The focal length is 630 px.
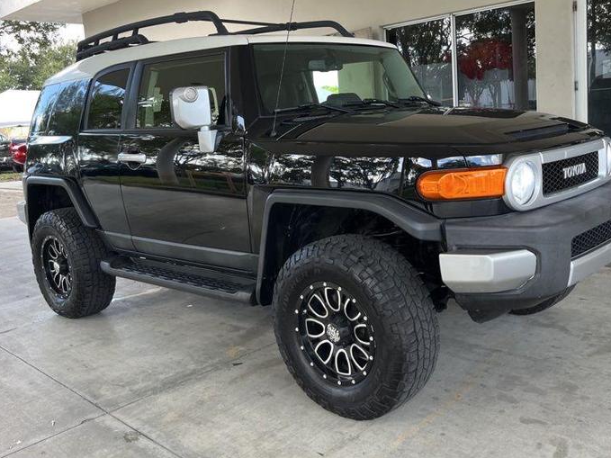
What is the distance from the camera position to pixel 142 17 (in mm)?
15259

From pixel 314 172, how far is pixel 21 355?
2.58 m

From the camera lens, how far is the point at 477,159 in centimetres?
273

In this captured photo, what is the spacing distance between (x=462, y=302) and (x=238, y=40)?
196 cm

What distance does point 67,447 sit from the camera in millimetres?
3036

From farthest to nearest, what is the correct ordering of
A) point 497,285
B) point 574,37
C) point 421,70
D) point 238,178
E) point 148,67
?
point 421,70 → point 574,37 → point 148,67 → point 238,178 → point 497,285

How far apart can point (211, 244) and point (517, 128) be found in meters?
1.86

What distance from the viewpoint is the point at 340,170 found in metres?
2.96

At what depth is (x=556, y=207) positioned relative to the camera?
2.92 meters

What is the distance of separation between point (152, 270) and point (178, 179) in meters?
0.75

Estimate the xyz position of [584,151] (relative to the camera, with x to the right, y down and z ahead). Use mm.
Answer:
(1437, -399, 3200)

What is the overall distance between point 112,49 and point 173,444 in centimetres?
299

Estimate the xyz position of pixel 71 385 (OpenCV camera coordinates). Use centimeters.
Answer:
(-137, 91, 373)

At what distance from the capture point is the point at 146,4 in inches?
590

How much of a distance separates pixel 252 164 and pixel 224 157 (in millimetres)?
222

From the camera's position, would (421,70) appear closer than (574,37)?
No

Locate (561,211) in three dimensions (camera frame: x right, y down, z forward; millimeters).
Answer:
(1172, -79, 2855)

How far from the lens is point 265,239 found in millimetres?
3302

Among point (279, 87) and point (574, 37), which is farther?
point (574, 37)

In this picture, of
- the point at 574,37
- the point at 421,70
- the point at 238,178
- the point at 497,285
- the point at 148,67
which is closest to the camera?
the point at 497,285

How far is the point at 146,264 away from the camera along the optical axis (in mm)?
4359

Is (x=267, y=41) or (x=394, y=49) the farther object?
(x=394, y=49)

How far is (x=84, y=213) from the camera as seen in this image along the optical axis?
460 cm
